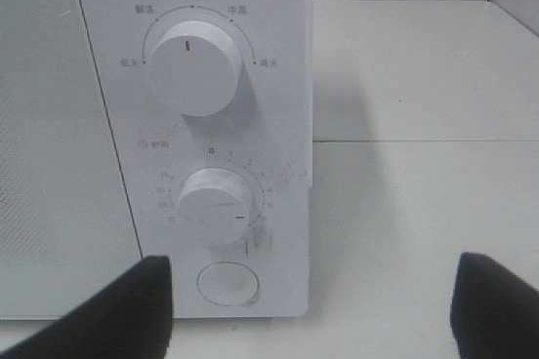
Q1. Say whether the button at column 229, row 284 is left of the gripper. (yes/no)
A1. yes

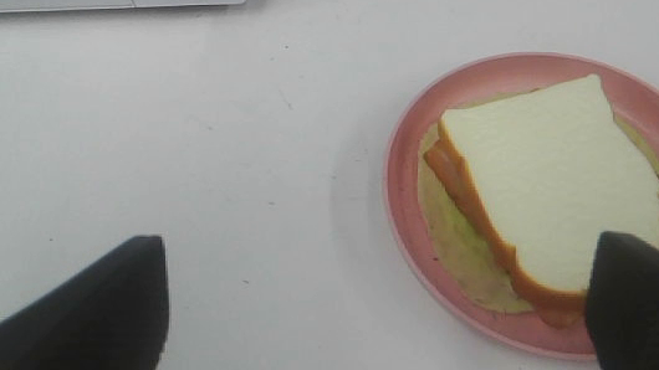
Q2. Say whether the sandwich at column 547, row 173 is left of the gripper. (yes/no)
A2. no

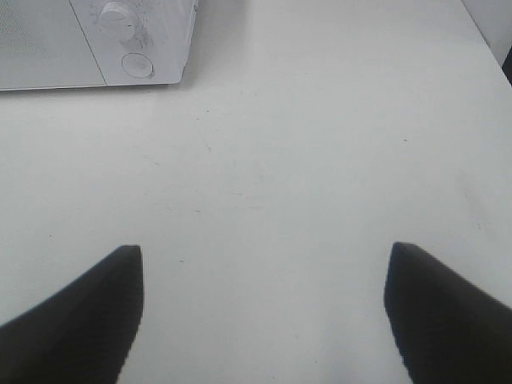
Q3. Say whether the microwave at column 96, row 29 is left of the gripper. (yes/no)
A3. yes

